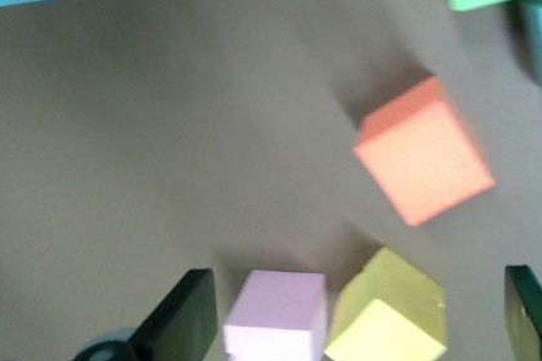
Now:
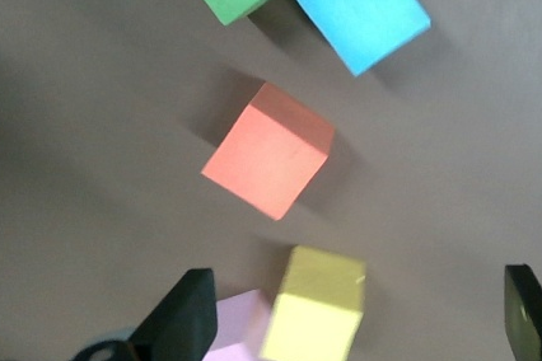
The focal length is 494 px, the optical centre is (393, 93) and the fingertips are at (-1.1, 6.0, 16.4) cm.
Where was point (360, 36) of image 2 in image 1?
out of view
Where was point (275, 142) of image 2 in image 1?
[447, 149]
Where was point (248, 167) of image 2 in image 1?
[407, 162]
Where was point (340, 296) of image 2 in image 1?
[426, 320]
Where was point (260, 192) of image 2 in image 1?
[407, 191]
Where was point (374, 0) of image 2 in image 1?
out of view
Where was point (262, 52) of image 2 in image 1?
[446, 48]
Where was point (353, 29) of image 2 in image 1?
out of view
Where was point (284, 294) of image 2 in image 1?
[377, 299]
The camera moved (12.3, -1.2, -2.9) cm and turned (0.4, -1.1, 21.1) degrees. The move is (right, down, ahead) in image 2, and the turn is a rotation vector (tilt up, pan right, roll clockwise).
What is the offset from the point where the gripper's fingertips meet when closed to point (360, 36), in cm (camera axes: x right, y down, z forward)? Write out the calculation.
In image 1: out of view, so can't triangulate
Depth by eye: about 30.1 cm
Right of the camera = (x - centre x) * depth / focal length = (360 - 393) * 30.1 / 494 = -2.0 cm
Down from the camera = (y - centre y) * depth / focal length = (36 - 93) * 30.1 / 494 = -3.5 cm
From the fingertips = (right, down, depth) - fingertips = (-2.0, -3.5, 30.1) - (-1.1, 6.0, 16.4) = (-0.9, -9.5, 13.7) cm
Is that point where the fingertips would close? no
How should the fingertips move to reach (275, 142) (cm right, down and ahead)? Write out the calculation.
In image 1: (447, 149)
Lens distortion: small
With the camera's turn undone = (447, 149) rotated by (-0.4, 1.1, -21.1) degrees = (474, 128)
Disparity in x = 474 - 275 = 199 px
Pixels from centre = 474 - 393 = 81 px
Depth = (focal length * move right - pixels from centre * move ahead) / disparity = (494 * 12.3 - 81 * (-2.9)) / 199 = (6076.2 - (-234.9)) / 199 = 6311.1 / 199 = 31.7 cm
Right of the camera = (x - centre x) * depth / focal length = (275 - 393) * 31.7 / 494 = -7.6 cm
Down from the camera = (y - centre y) * depth / focal length = (142 - 93) * 31.7 / 494 = 3.1 cm
From the fingertips = (right, down, depth) - fingertips = (-7.6, 3.1, 31.7) - (-1.1, 6.0, 16.4) = (-6.5, -2.9, 15.3) cm
Is that point where the fingertips would close? no
